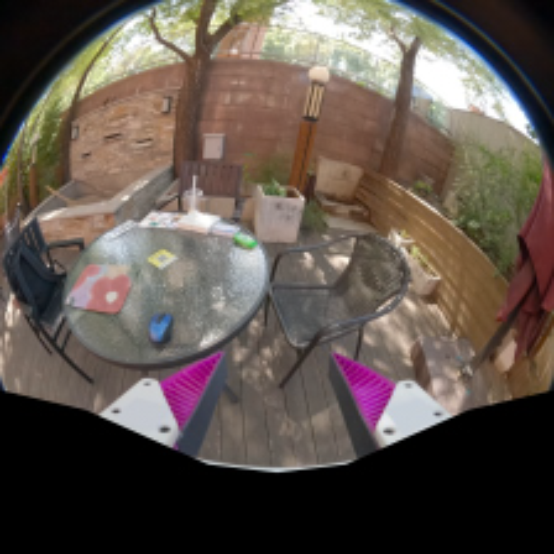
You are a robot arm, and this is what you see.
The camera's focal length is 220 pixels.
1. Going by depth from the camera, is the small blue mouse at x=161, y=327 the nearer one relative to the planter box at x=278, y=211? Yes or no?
Yes.
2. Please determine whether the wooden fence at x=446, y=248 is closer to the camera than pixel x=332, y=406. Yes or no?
No.
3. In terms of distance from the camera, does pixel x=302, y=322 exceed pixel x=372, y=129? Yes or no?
No.
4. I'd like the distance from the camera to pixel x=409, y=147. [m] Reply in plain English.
I'd say 3.18m.
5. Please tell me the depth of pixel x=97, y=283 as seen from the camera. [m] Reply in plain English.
I'd say 0.52m.
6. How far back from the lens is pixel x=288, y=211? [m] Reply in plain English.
2.10m.
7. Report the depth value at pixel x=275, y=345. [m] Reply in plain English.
About 1.33m.
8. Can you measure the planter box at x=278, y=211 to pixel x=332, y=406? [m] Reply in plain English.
Around 1.75m.
